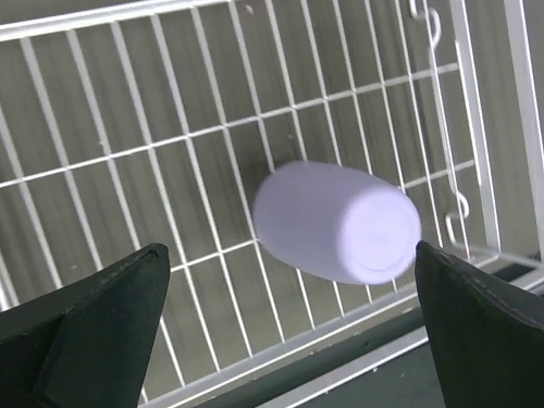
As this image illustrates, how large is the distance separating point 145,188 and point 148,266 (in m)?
0.203

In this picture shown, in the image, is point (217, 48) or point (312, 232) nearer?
point (312, 232)

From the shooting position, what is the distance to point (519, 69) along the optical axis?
0.301 metres

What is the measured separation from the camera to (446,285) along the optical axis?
116mm

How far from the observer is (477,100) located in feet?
1.160

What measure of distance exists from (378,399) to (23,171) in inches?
14.24

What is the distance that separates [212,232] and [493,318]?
271 mm

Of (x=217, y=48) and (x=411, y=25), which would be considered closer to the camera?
(x=217, y=48)

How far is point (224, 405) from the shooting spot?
36.2 cm

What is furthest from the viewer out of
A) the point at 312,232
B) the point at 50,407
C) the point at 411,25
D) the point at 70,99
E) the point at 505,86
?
the point at 505,86

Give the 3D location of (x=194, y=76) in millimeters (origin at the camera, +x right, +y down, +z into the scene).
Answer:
(-59, -97, 326)

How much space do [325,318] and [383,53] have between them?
24.3 cm

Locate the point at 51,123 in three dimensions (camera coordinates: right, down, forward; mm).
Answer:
(-153, -56, 299)

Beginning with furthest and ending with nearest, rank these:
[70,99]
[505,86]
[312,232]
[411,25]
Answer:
[505,86] → [411,25] → [70,99] → [312,232]

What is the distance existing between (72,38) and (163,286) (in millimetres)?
233

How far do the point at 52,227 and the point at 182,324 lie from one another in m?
0.121

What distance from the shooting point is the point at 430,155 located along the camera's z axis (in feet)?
1.290

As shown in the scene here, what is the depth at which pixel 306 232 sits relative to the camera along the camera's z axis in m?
0.234

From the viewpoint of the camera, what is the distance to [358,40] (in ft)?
1.198

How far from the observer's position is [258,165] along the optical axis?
348 mm

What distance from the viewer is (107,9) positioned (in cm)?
28.3

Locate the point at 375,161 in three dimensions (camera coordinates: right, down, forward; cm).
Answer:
(9.4, -3.8, 37.9)

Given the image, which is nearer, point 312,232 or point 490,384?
point 490,384
